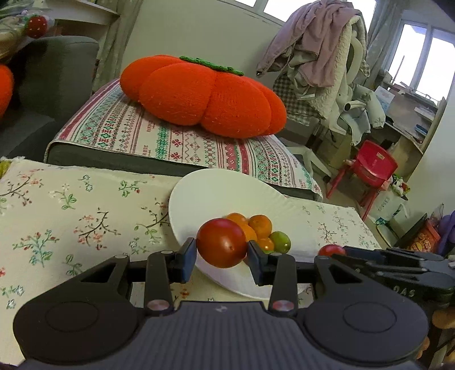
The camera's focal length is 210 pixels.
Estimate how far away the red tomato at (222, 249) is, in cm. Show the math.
True size ≈ 3.6 cm
Edges: (215, 218), (226, 267)
Size in pixels = sqrt((226 - 215)^2 + (267 - 218)^2) = 50 px
Depth = focal length * true size / size in pixels = 210 * 3.6 / 50 = 15.1 cm
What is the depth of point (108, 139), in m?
0.285
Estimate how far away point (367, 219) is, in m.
1.315
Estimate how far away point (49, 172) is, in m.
0.208
